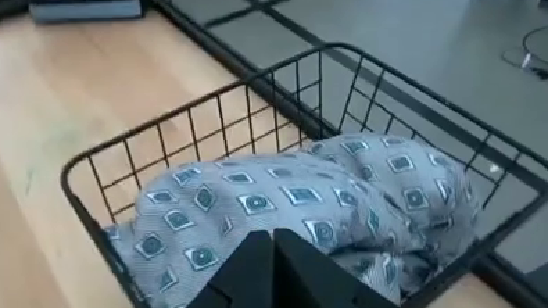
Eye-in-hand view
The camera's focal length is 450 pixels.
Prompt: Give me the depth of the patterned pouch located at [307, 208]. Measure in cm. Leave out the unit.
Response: 25.3

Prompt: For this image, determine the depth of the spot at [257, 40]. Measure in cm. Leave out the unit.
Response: 224.7

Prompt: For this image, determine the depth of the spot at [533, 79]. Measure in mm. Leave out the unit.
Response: 2090

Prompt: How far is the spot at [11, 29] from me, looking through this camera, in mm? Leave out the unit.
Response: 645

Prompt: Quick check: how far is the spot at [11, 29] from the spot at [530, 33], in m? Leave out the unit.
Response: 2.403

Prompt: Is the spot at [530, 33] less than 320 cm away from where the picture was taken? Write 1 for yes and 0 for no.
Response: 1

